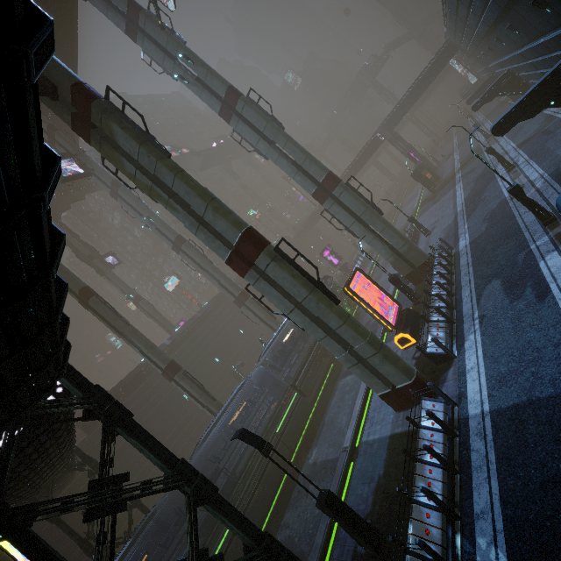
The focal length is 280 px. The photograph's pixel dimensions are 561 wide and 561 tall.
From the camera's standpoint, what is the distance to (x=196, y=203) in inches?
451

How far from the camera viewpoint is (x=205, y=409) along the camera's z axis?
23031mm

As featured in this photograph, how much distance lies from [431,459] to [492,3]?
21195mm

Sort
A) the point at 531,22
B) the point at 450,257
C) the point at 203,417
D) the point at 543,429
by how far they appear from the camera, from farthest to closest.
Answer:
the point at 203,417, the point at 450,257, the point at 531,22, the point at 543,429

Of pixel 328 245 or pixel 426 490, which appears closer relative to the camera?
pixel 426 490

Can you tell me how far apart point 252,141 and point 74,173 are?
20.2m

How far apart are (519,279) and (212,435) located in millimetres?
32987

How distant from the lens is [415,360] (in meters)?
14.2

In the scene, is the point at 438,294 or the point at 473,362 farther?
the point at 438,294

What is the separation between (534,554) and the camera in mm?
5914

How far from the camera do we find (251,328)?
43844 mm

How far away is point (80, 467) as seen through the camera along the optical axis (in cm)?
1639

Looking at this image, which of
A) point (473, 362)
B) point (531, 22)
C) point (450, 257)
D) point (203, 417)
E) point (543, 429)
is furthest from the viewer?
point (203, 417)

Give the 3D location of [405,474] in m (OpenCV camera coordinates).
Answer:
(4.41, 6.85, 9.90)

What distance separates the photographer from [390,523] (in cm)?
905

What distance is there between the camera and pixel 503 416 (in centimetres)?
852

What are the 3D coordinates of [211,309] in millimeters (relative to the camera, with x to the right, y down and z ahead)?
(-10510, 4485, 42844)

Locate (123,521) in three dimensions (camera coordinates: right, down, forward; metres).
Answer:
(-14.13, 21.61, 25.19)

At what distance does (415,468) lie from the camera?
8.84 m

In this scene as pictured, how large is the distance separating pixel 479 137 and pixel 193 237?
159 ft

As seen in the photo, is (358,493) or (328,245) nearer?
(358,493)

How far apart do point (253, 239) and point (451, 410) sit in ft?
31.6

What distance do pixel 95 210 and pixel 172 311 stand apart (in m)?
30.9
